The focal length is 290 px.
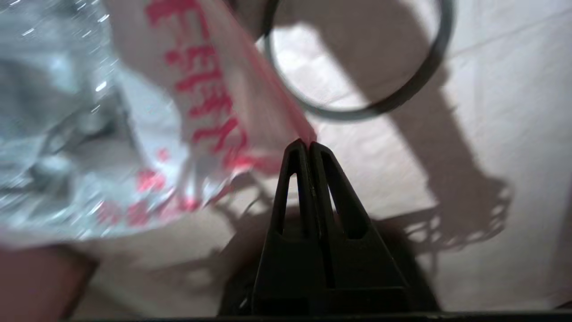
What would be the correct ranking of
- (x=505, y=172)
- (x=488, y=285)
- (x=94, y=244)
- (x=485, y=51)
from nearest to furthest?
(x=485, y=51) < (x=505, y=172) < (x=94, y=244) < (x=488, y=285)

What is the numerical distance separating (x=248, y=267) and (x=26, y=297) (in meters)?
0.463

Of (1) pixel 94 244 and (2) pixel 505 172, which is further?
(1) pixel 94 244

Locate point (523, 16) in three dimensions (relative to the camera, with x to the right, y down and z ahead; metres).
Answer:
(0.319, -0.197, 0.386)

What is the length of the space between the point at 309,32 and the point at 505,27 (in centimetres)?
27.0

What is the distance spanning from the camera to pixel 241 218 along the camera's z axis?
25.30 inches

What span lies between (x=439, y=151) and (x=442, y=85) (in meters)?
0.137

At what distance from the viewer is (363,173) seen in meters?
0.562

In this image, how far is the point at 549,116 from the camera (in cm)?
48.8

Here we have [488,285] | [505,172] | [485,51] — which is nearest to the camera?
[485,51]

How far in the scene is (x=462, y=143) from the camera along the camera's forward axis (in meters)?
0.521

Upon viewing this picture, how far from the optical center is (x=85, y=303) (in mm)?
745

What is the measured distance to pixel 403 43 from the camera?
40.7 cm

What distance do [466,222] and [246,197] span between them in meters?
0.510

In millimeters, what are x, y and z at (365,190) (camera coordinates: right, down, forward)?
(160, 58, 593)

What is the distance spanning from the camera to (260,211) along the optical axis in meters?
0.630

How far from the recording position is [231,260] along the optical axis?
74.9cm

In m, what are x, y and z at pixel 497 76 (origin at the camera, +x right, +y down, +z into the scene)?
(0.322, -0.132, 0.440)

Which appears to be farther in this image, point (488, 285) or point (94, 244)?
point (488, 285)

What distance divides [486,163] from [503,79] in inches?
6.92

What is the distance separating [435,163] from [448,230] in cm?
23.3

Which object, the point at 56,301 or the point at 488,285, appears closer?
the point at 56,301

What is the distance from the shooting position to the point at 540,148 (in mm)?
532
